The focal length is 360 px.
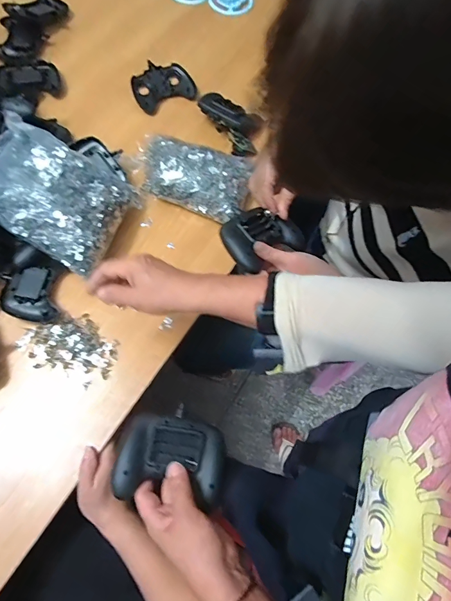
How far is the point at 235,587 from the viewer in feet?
1.076

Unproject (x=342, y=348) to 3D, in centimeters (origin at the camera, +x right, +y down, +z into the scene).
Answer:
(11.6, 4.8, 36.2)

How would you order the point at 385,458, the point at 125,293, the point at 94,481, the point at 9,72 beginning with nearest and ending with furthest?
the point at 385,458, the point at 125,293, the point at 94,481, the point at 9,72

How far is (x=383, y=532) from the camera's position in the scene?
0.206 m

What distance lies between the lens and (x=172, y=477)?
386mm

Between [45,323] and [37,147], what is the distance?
26.3 centimetres

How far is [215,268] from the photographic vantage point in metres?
0.602

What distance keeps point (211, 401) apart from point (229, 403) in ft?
0.214

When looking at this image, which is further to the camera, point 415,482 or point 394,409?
point 394,409

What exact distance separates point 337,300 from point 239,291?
0.098 metres

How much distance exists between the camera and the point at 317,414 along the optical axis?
1322 millimetres

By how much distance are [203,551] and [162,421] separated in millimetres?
136

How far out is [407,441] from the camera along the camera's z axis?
0.217 meters

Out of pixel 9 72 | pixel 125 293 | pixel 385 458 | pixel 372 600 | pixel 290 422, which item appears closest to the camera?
pixel 372 600

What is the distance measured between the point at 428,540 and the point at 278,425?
45.26 inches

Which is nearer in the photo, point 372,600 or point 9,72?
point 372,600

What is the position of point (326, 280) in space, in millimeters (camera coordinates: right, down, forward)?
(103, -20, 374)

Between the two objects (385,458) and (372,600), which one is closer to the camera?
(372,600)

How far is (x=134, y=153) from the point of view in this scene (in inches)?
27.27

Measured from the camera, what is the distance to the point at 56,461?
1.673 feet

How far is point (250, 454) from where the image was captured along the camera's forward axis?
1.262 metres

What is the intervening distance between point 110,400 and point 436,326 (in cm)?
43.7

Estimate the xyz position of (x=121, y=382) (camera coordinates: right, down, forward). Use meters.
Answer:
(-0.156, 0.123, 0.546)
